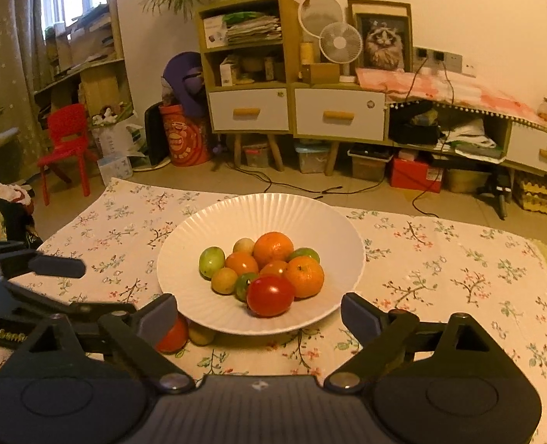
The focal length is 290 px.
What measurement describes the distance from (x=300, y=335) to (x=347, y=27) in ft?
3.869

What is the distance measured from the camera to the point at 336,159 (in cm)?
123.6

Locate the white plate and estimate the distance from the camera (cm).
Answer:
[192,238], 31.9 cm

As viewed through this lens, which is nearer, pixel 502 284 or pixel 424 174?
pixel 502 284

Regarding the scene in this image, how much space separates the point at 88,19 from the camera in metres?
1.343

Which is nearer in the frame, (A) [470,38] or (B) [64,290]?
(B) [64,290]

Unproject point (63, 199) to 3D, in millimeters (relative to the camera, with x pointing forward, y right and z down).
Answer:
(1301, -1175, -135)

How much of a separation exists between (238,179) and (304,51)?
65.0 cm

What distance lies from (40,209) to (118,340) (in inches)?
68.89

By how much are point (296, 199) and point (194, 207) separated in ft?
0.549

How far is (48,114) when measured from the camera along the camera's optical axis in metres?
1.620

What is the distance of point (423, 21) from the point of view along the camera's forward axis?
35.46 inches

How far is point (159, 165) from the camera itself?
147.4 centimetres

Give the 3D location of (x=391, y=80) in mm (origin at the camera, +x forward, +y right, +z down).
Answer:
(936, 453, -541)

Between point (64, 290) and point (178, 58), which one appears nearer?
point (64, 290)

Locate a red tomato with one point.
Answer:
(270,296)

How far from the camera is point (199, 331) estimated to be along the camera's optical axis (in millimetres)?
229

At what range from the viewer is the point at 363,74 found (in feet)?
3.257

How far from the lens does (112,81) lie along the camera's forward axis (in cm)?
153.1
